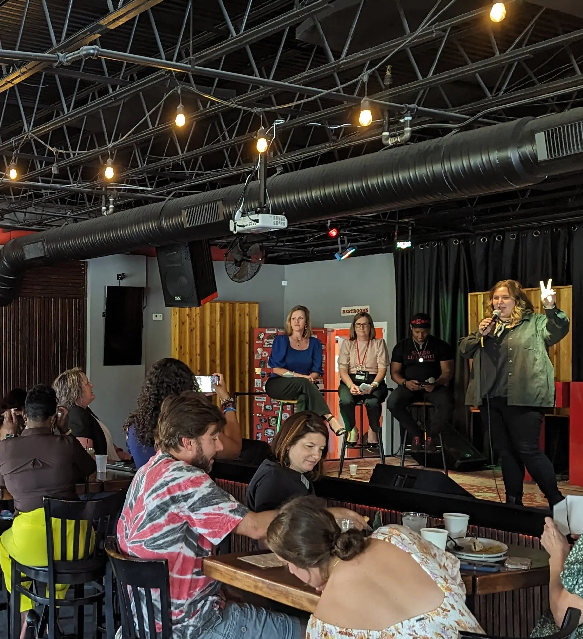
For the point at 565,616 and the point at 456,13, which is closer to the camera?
the point at 565,616

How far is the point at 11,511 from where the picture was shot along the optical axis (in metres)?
5.69

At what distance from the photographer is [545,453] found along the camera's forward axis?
1033 cm

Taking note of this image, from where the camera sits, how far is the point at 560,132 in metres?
5.24

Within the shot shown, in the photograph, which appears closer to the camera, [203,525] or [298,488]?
[203,525]

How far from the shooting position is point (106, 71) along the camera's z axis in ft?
21.2

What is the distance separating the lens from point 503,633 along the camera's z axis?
4048 millimetres

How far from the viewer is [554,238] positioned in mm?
10277

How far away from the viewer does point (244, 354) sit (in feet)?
44.8

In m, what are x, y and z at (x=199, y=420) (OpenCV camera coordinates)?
(-0.32, 0.36, 3.15)

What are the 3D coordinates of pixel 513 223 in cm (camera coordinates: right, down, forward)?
(254, -109, 1027)

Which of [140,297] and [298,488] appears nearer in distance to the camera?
[298,488]

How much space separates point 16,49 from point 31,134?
4.46ft

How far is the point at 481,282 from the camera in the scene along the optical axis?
11103 mm

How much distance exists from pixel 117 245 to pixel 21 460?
501cm

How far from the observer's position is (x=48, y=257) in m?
10.3

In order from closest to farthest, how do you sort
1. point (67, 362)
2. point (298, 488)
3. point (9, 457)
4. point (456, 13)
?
point (298, 488), point (9, 457), point (456, 13), point (67, 362)

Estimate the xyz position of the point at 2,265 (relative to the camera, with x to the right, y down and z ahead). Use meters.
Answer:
(-3.56, -0.66, 11.17)

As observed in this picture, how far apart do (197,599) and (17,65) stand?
400 cm

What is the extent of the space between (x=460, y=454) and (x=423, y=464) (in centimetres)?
45

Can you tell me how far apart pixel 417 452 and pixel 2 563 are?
6.33 meters

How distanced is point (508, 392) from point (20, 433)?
10.2ft

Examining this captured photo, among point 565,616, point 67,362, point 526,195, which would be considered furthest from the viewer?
point 67,362
